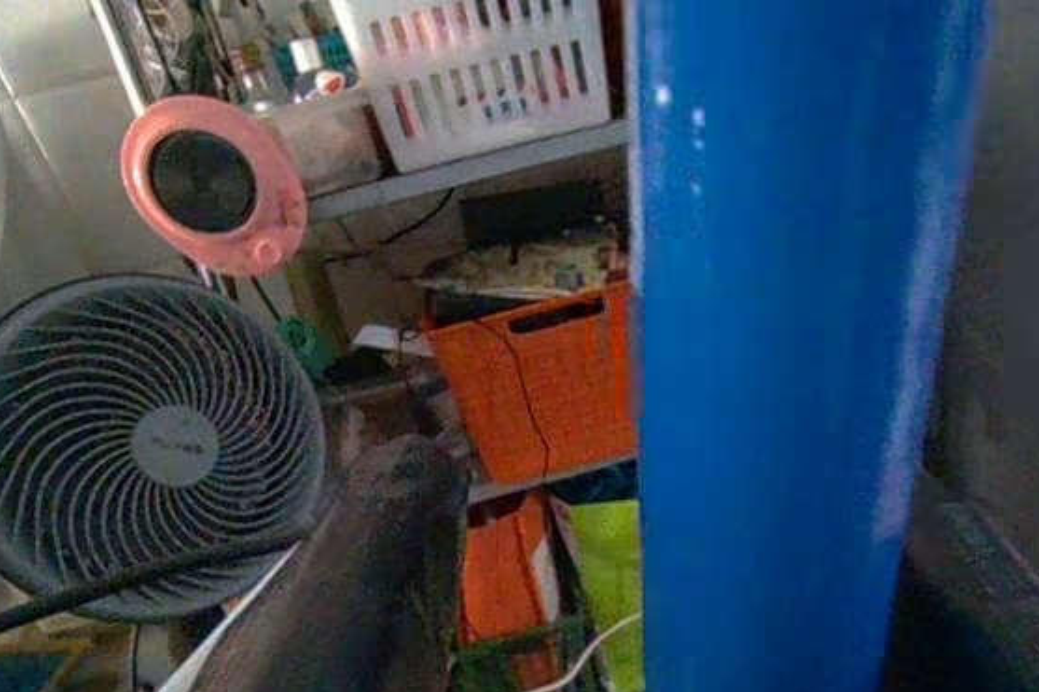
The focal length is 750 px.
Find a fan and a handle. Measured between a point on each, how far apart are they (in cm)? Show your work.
Fan: pixel (157, 448), depth ≈ 62.6 cm
Handle: pixel (791, 465), depth ≈ 5.4 cm
Gap in the image plane ≈ 37.7 cm
Depth gap = 62.6 - 5.4 = 57.2 cm
Straight-line distance = sqrt(gap in the image plane^2 + depth gap^2) = sqrt(37.7^2 + 57.2^2) = 68.5 cm
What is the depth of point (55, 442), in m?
0.582
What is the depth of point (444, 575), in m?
0.080
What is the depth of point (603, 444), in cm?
88.8
